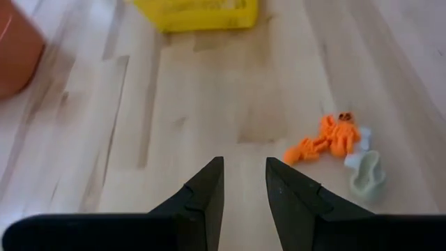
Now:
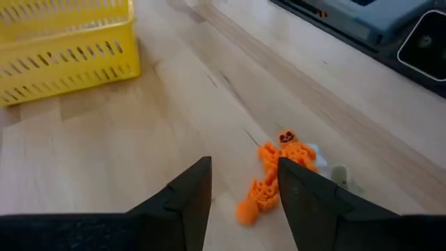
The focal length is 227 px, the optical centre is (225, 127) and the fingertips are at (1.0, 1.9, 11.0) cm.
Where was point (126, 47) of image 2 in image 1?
[249, 1]
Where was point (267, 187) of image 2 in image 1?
[313, 146]
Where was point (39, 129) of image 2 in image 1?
[180, 54]
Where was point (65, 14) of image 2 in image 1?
out of view
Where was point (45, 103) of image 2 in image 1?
[186, 35]
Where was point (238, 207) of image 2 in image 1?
[287, 151]
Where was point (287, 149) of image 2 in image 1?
[341, 126]
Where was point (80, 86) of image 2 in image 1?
[210, 26]
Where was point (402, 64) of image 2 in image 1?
out of view
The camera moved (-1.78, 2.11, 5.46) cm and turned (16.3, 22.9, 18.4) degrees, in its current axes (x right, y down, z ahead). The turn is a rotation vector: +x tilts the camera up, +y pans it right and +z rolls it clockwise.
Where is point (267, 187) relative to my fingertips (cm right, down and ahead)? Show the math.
Match in image 1: (313, 146)
Lens distortion: small
Without the rotation = (313, 146) rotated by (-16.3, -22.9, -18.4) degrees = (233, 196)
Disparity in x = 233 − 267 = -34 px
Pixels from centre = 233 − 225 = 8 px
Depth = (focal length × move right − pixels from centre × move ahead) / disparity = (227 × (-1.78) − 8 × 5.46) / (-34) = (-404.06 − 43.68) / (-34) = -447.74 / (-34) = 13.2 cm
Right of the camera = (x − centre x) × depth / focal length = (267 − 225) × 13.2 / 227 = 2.4 cm
Down from the camera = (y − centre y) × depth / focal length = (187 − 127) × 13.2 / 227 = 3.5 cm
From the fingertips = (right, down, depth) − fingertips = (2.4, 3.5, 13.2) − (1.0, 1.9, 11.0) = (1.4, 1.6, 2.2) cm
If I closed now, would that point be between the fingertips? no
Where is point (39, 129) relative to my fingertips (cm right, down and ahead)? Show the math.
Match in image 1: (180, 54)
Lens distortion: small, but the parallax is too slight for a reliable depth
Estimated depth ≈ 18.0 cm
Right of the camera ≈ -15.0 cm
Down from the camera ≈ 0.1 cm
From the fingertips = (right, down, depth) − fingertips = (-15.0, 0.1, 18.0) − (1.0, 1.9, 11.0) = (-16.0, -1.8, 7.0) cm
If I closed now, would that point be between the fingertips? no
